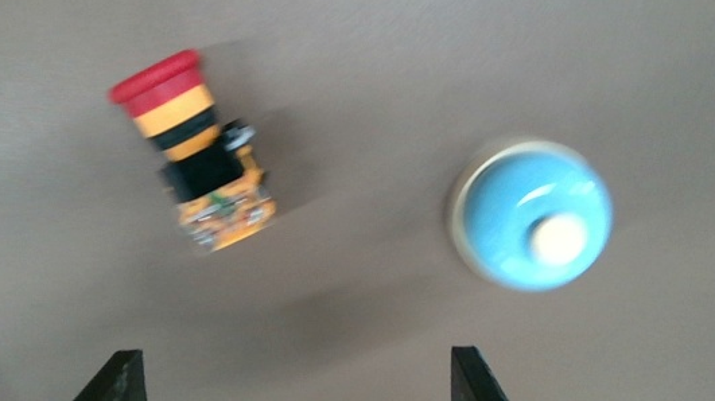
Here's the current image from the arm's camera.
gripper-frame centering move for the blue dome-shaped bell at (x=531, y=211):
right: 89mm; up: 38mm
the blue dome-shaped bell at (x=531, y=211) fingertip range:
105mm
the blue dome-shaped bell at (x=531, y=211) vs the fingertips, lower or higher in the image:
higher
